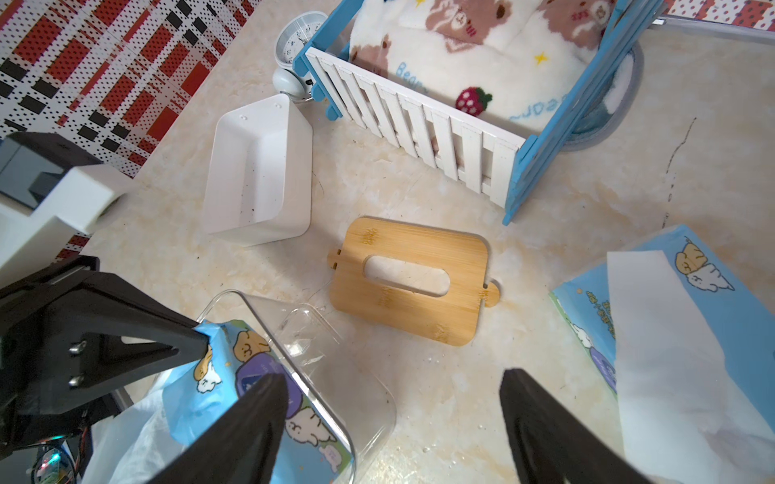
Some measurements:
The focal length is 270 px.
[request] Estimate the straight-line distance from the gripper tips to the loose bamboo lid. Measure in millimeters. A rough figure will do.
[reply] 219 mm
[request] fingertips to the open white box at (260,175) under 300 mm? Write 1 for yes and 0 for no.
[reply] 0
